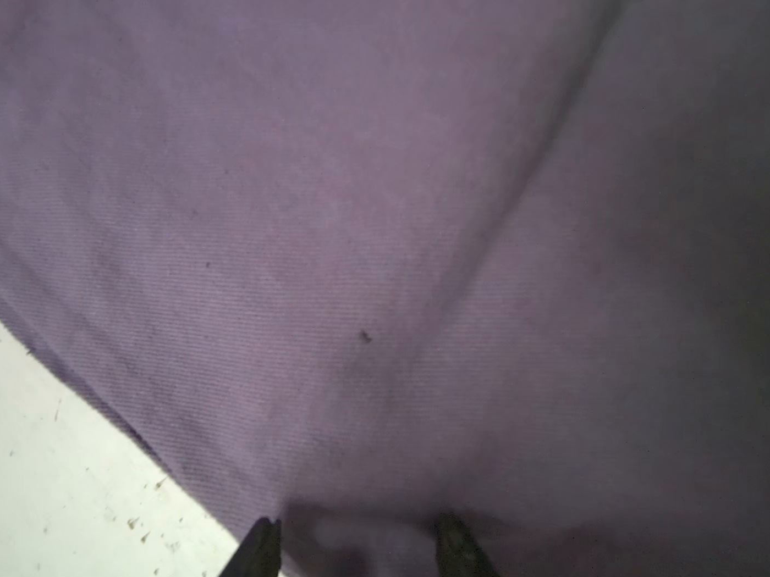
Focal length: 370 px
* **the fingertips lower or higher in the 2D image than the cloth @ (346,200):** lower
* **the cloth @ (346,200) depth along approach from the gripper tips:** 49 millimetres
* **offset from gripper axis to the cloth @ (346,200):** 4 millimetres left and 70 millimetres up
